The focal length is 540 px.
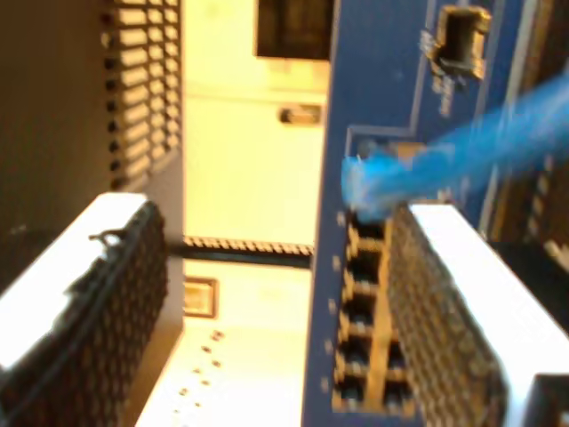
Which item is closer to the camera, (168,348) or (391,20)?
(391,20)

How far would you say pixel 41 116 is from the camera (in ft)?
0.933

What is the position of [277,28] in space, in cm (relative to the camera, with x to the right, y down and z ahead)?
(-5.8, -80.5, 238.5)

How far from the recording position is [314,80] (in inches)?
96.06

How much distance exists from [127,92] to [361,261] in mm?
295

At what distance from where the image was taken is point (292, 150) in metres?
2.513

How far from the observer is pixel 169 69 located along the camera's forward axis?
0.492 metres

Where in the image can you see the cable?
(480, 142)

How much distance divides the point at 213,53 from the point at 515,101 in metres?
2.406

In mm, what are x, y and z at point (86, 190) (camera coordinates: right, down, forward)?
(-128, -13, 342)

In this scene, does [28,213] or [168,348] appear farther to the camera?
[168,348]

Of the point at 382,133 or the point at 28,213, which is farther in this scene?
the point at 28,213

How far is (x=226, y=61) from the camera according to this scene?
2.420m

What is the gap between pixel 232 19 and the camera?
2.375 m

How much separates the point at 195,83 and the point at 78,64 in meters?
2.194

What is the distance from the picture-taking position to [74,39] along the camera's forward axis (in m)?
0.310

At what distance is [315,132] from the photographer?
249.4 cm

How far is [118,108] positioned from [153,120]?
7.6 centimetres
